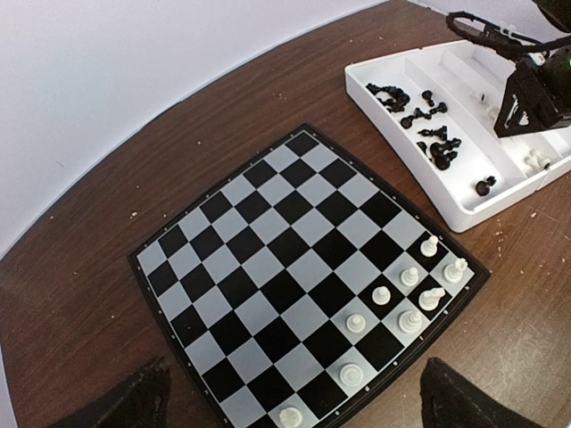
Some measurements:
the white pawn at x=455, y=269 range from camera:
24.1 centimetres
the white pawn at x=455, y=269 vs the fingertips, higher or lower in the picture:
Higher
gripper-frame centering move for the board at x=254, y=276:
Left: 4.0 centimetres, then down: 7.7 centimetres
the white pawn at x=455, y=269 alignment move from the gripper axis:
Right: 14.2 centimetres, then down: 5.1 centimetres
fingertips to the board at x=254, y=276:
19.4 centimetres
